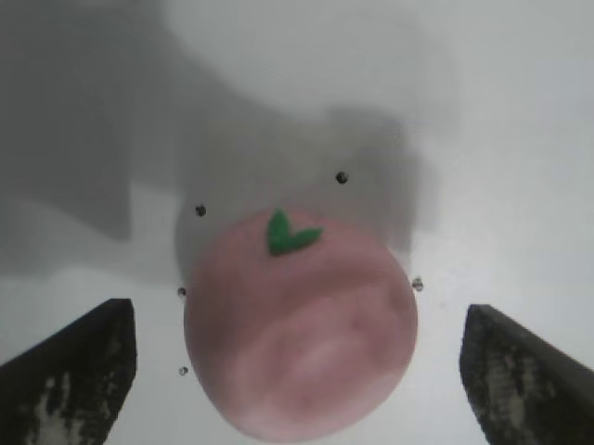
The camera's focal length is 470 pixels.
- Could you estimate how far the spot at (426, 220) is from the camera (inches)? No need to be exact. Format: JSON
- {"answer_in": 6}
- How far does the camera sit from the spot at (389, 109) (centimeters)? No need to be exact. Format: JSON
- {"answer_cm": 14}
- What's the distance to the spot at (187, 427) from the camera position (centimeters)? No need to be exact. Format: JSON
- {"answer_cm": 16}
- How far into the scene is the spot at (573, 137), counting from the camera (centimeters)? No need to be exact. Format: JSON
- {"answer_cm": 15}
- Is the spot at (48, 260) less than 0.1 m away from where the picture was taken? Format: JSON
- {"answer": false}
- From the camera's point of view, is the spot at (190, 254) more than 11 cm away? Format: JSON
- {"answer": true}
